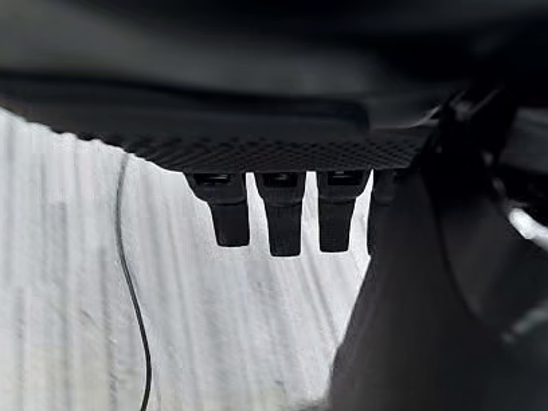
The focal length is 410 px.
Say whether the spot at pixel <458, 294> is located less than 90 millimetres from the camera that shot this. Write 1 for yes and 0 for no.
1
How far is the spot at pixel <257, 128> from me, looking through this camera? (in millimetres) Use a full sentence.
Measured from the camera, the spot at pixel <257, 128> is 68 millimetres away.
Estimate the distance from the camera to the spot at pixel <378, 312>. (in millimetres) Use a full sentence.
The picture puts the spot at pixel <378, 312> at a depth of 83 millimetres.
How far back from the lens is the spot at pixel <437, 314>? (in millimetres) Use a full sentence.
Seen from the camera, the spot at pixel <437, 314> lies at a depth of 67 millimetres.
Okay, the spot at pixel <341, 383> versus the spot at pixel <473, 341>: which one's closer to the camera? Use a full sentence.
Looking at the spot at pixel <341, 383> and the spot at pixel <473, 341>, what sits nearer the lens is the spot at pixel <473, 341>.
